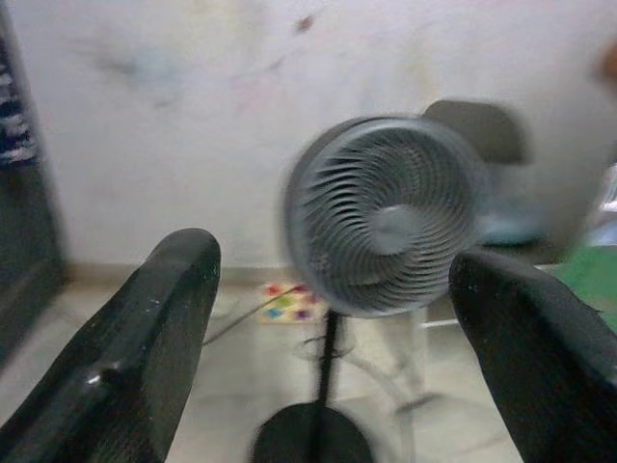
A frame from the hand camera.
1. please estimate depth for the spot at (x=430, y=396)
roughly 101.4 centimetres
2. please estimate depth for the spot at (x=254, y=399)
roughly 95.1 centimetres
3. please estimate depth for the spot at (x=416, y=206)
roughly 47.5 centimetres
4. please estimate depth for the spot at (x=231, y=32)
roughly 98.3 centimetres
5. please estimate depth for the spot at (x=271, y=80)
roughly 105.7 centimetres
